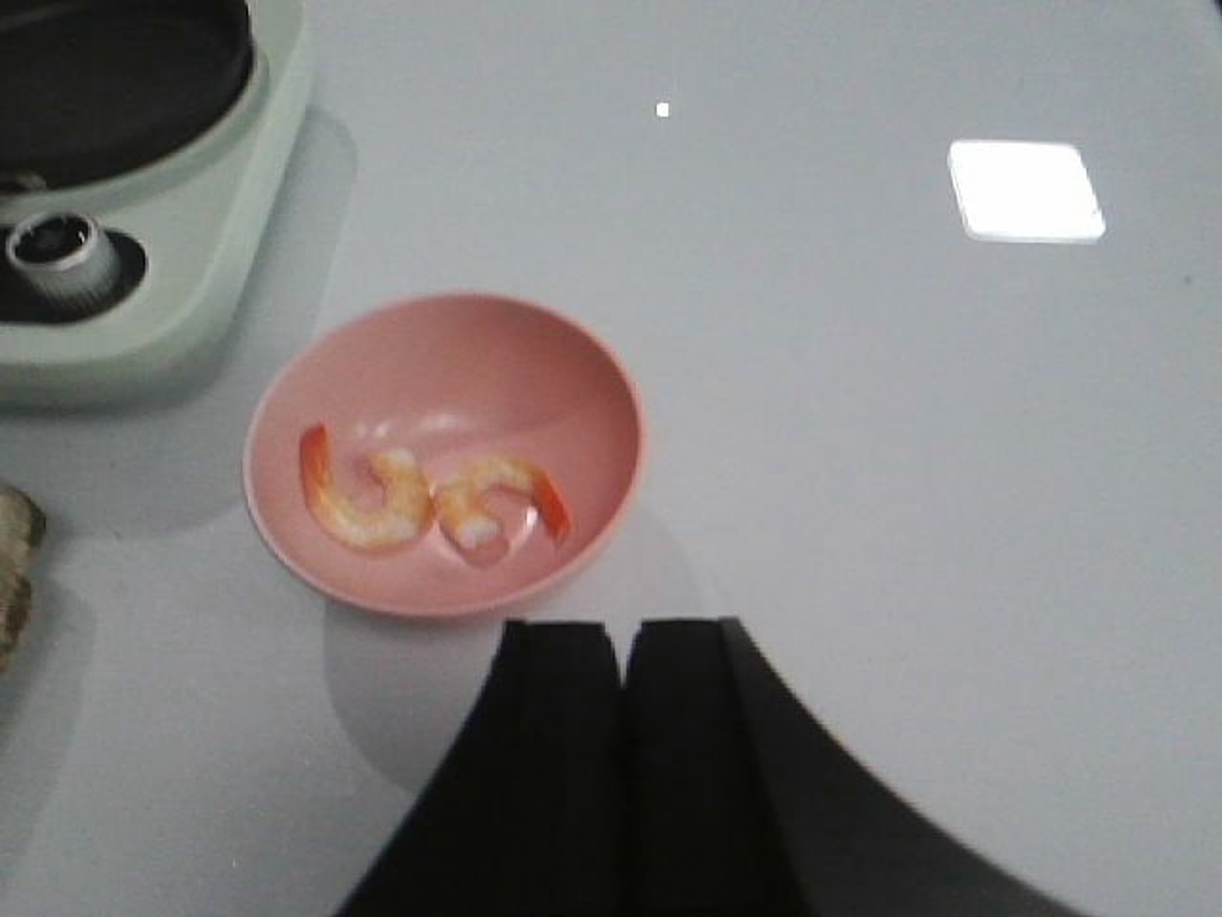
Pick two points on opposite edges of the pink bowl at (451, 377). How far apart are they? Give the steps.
Actual span ~ 13.3 cm
Edge pixels: (245, 454), (642, 454)
Apparent span = 642 - 245 = 397 px
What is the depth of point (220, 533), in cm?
36.4
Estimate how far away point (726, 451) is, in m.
0.39
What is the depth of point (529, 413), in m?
0.38
